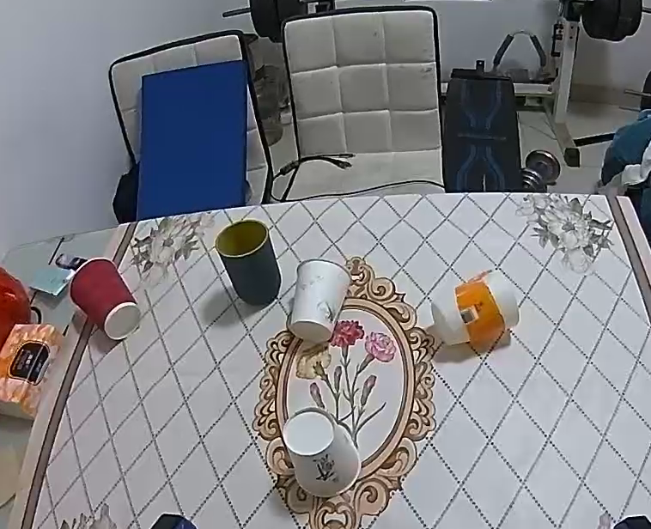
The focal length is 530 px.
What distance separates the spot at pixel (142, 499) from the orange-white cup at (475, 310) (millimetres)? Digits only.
458
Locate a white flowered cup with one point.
(320, 449)
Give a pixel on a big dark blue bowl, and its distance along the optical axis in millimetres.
big dark blue bowl not visible
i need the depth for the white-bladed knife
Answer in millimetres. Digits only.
not in frame
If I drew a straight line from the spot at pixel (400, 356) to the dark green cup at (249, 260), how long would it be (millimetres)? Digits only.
227
